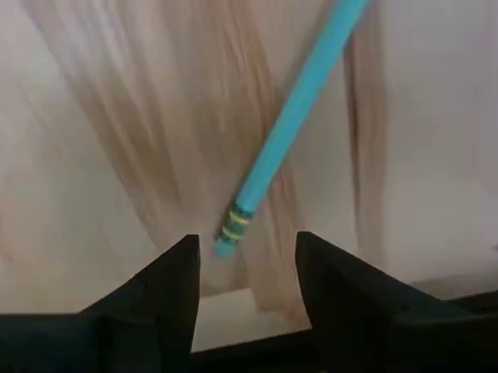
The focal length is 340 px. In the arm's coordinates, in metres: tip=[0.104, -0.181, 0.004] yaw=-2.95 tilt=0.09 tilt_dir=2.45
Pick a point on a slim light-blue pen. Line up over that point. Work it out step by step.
Slim light-blue pen: pixel (298, 114)
Going straight down, the gripper lands at: (242, 227)
Error right in the image ~ 0.017 m
Error up in the image ~ 0.040 m
Image right, in the arm's axes = (cos(yaw), sin(yaw)) = (cos(-2.95), sin(-2.95)) = (-0.982, -0.190)
Image up, in the arm's axes = (-sin(yaw), cos(yaw)) = (0.190, -0.982)
Move = error right * image right + error up * image up = 0.017 * (-0.982, -0.190) + 0.040 * (0.190, -0.982) = (-0.009, -0.043) m
Goal = tip + move = (0.104, -0.181) + (-0.009, -0.043) = (0.095, -0.224) m
Length of the move = sqrt((-0.009)**2 + (-0.043)**2) = 0.044 m
Lined up before moving (within 0.02 m)? 0.044 >= 0.02, so no
